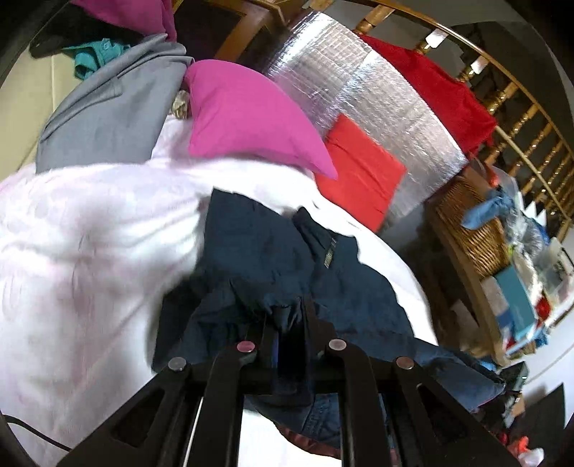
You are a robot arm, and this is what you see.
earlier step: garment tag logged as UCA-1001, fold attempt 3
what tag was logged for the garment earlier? it was UCA-1001
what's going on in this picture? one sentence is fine a black gripper is over a crumpled navy garment on a white-covered surface, with pink and red cushions, a wicker basket and a wooden railing around it.
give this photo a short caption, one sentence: a robot gripper reaches over a dark navy garment spread on a white sheet, with colourful cushions behind it.
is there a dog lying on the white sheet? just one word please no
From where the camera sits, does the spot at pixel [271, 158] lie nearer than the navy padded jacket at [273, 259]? No.
